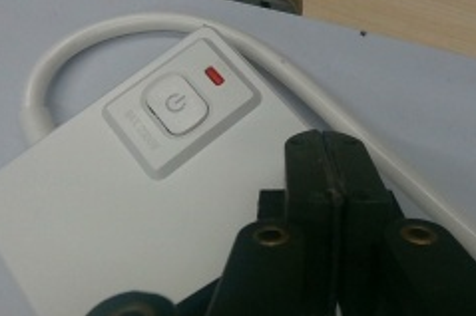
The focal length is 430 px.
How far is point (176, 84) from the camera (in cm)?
12.5
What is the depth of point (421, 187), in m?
0.122
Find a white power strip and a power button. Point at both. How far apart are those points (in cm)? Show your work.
White power strip: at (114, 211), depth ~ 11.5 cm
Power button: at (176, 104), depth ~ 12.2 cm
Gap across the image ~ 3.3 cm
Depth gap = 12.2 - 11.5 = 0.7 cm
Straight-line distance = sqrt(gap across the image**2 + depth gap**2) = sqrt(3.3**2 + 0.7**2) = 3.4 cm
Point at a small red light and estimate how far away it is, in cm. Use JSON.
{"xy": [210, 70], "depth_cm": 12.7}
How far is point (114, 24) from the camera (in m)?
0.158
